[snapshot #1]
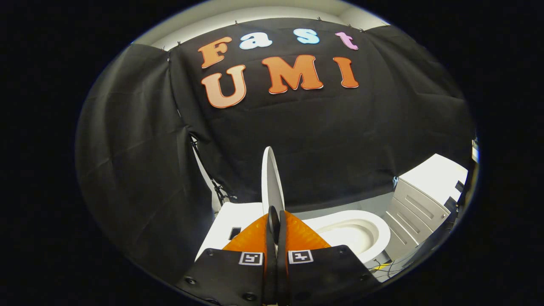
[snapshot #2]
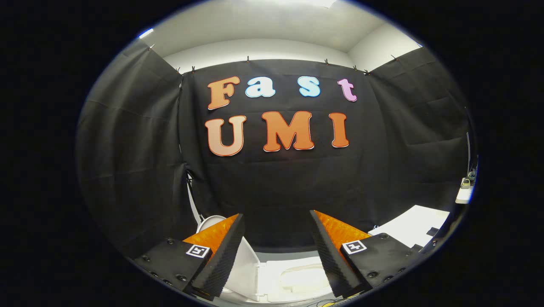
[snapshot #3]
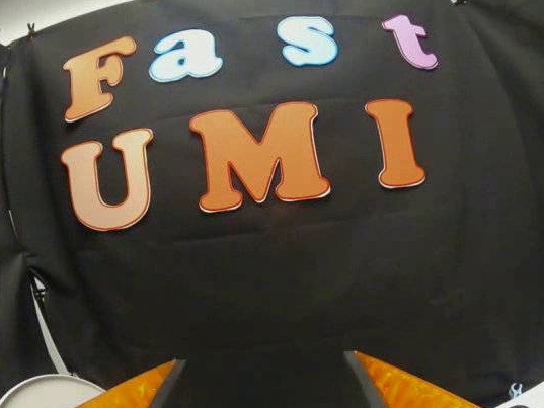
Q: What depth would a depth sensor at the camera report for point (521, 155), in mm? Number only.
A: 983
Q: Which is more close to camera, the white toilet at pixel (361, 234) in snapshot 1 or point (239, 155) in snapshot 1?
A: white toilet at pixel (361, 234) in snapshot 1
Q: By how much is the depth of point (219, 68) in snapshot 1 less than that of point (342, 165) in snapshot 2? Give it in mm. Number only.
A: 332
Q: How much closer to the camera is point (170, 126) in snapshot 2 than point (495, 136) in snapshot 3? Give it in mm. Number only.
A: 176
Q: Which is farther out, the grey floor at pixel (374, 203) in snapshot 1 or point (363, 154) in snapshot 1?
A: grey floor at pixel (374, 203) in snapshot 1
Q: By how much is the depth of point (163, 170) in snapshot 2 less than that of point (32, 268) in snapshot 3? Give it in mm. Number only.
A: 167
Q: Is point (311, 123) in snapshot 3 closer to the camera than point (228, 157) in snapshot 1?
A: Yes.
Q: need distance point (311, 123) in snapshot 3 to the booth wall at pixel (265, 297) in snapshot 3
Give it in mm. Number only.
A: 635
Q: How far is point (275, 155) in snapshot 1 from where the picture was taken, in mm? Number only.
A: 1083
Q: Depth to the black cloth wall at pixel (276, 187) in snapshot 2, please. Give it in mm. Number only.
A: 1064
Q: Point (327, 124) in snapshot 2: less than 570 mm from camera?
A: No.
